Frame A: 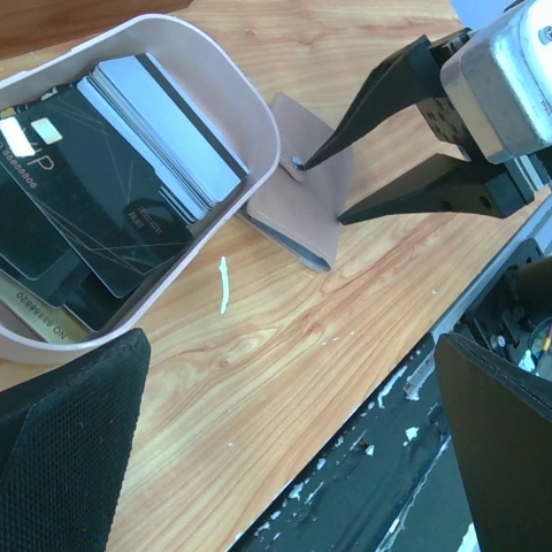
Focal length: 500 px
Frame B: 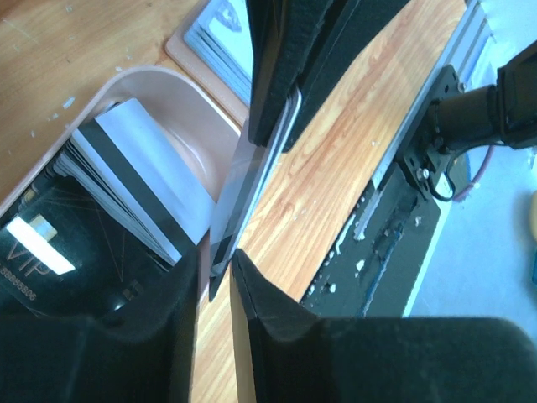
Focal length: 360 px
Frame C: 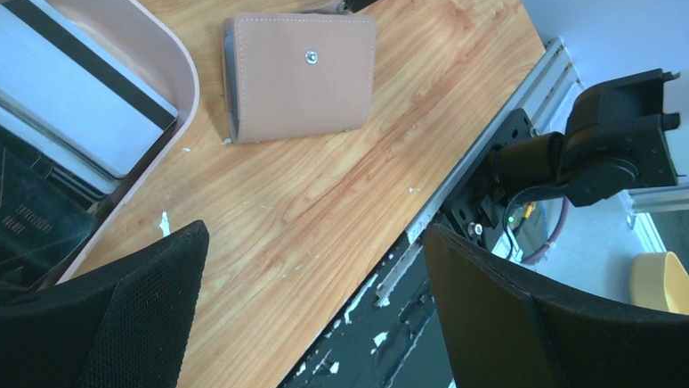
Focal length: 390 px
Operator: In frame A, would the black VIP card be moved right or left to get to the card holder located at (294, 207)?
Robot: Right.
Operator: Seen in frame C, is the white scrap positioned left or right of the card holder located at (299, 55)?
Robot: Left.
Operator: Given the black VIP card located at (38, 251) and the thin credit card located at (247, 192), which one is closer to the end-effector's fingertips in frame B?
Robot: The thin credit card.
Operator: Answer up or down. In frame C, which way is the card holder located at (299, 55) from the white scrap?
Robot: Up.
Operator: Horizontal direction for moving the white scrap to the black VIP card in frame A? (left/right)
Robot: Left.
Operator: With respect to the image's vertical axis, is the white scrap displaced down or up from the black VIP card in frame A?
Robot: Down.
